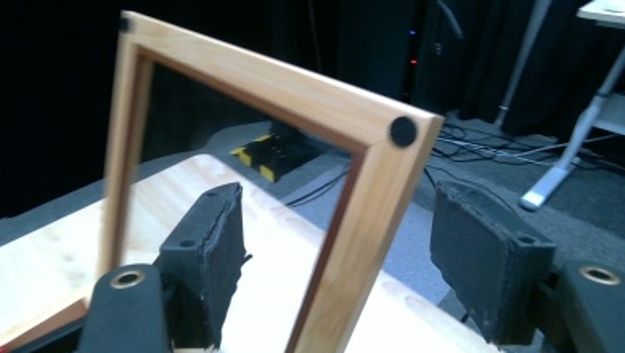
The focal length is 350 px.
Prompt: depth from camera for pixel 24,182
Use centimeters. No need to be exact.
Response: 131cm

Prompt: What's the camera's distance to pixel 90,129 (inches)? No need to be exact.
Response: 54in

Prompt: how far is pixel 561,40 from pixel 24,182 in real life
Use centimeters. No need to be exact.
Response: 231cm

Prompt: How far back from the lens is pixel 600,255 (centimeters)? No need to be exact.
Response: 119cm

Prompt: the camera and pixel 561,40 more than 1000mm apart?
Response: yes

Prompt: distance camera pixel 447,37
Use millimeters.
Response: 1353mm

